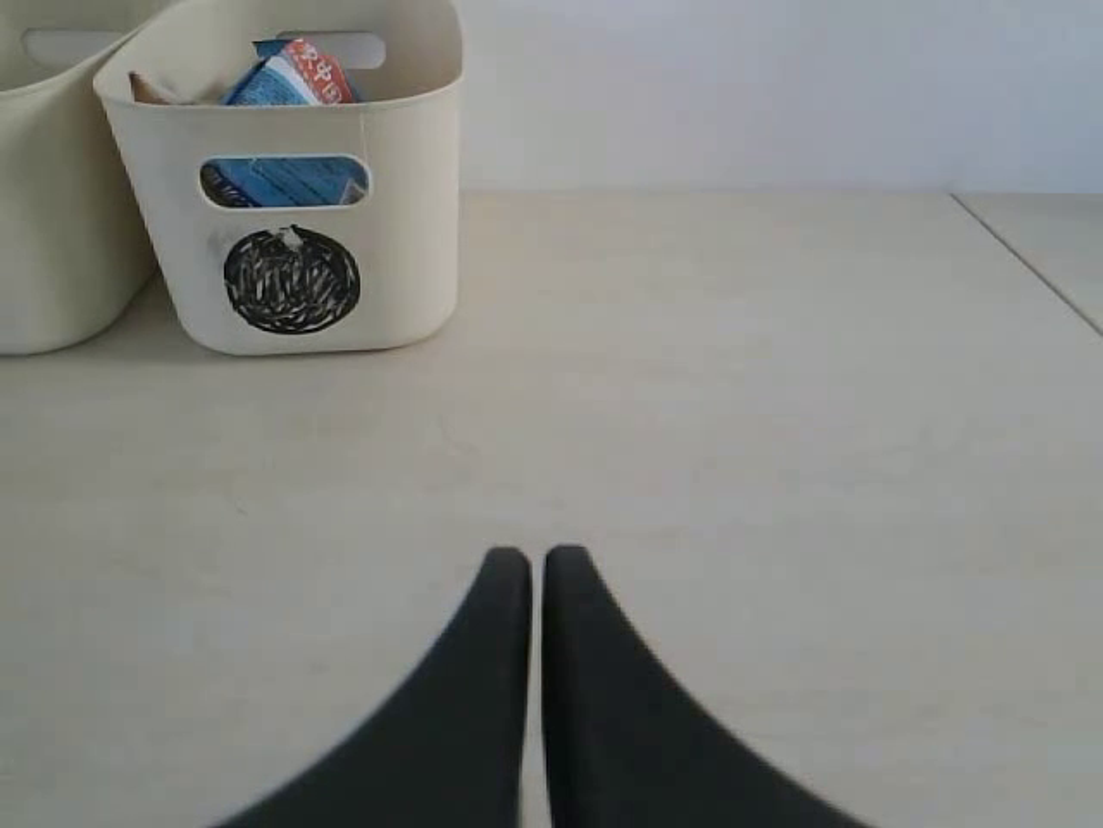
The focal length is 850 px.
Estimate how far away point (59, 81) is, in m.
0.412
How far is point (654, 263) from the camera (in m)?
0.572
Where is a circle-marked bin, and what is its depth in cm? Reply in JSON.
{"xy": [366, 268], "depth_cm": 43.9}
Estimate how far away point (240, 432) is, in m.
0.420
